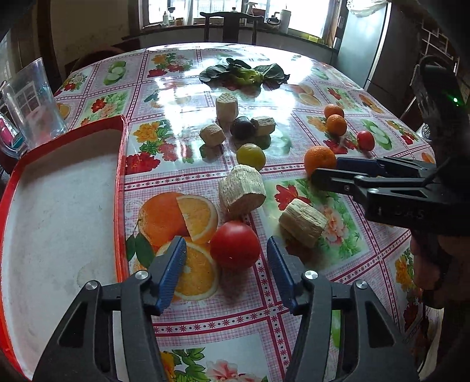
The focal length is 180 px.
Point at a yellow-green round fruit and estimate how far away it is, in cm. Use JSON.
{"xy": [250, 156], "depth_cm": 15.8}
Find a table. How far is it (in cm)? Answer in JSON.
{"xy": [188, 332], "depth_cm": 9.0}
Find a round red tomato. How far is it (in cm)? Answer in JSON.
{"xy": [235, 244], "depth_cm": 10.5}
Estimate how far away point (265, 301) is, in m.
0.106
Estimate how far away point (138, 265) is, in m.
0.114
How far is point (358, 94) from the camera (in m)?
0.346
